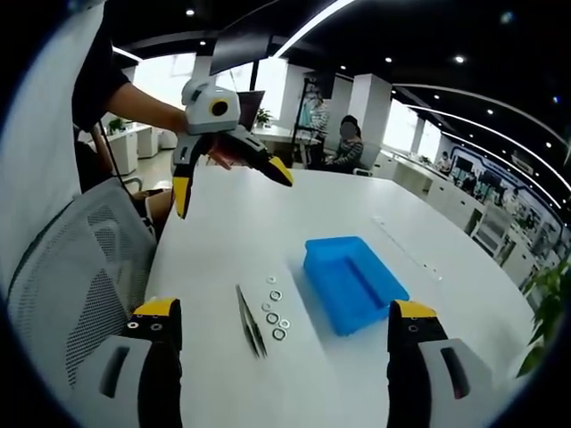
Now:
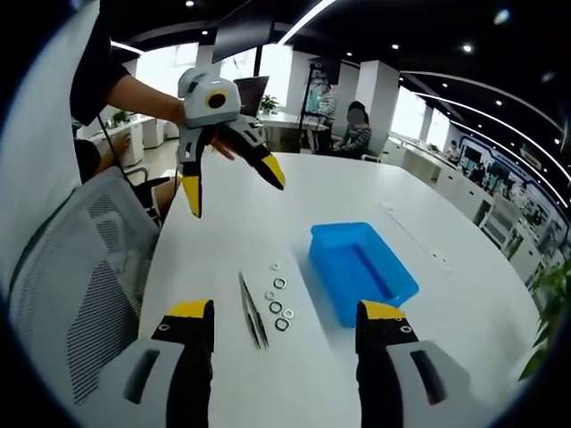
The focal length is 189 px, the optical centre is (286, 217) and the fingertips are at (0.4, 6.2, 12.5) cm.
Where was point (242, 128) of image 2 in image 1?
[243, 136]
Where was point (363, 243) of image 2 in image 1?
[355, 257]
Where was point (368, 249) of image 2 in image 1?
[359, 262]
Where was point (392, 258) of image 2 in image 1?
[383, 270]
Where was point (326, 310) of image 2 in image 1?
[320, 320]
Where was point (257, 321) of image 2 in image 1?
[255, 332]
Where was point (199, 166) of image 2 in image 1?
[192, 172]
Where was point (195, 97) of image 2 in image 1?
[199, 104]
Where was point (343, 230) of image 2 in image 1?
[336, 244]
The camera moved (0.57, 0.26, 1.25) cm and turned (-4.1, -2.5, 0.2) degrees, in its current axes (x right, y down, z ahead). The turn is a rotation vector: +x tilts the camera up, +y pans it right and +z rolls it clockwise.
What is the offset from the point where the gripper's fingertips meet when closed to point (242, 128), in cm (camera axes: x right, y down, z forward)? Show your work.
In image 1: (243, 136)
Lens distortion: small
Corrected for the turn = (243, 136) rotated by (4.1, 2.5, -0.2) degrees = (250, 120)
Disparity in x = 250 - 242 = 8 px, too small to triangulate
Depth ≈ 23.0 cm
Right of the camera ≈ -6.0 cm
Down from the camera ≈ -12.0 cm
Offset = (right, down, depth) - fingertips = (-6.0, -12.0, 23.0) - (0.4, 6.2, 12.5) = (-6.4, -18.2, 10.5) cm
If I closed now, would that point be between the fingertips? no
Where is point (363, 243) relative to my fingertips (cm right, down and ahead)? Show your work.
In image 1: (355, 257)
Lens distortion: small
Corrected for the turn = (355, 257) rotated by (4.1, 2.5, -0.2) degrees = (364, 243)
Disparity in x = 364 - 363 = 1 px, too small to triangulate
Depth ≈ 33.9 cm
Right of the camera ≈ 14.8 cm
Down from the camera ≈ 5.0 cm
Offset = (right, down, depth) - fingertips = (14.8, 5.0, 33.9) - (0.4, 6.2, 12.5) = (14.4, -1.2, 21.4) cm
If I closed now, would that point be between the fingertips? no
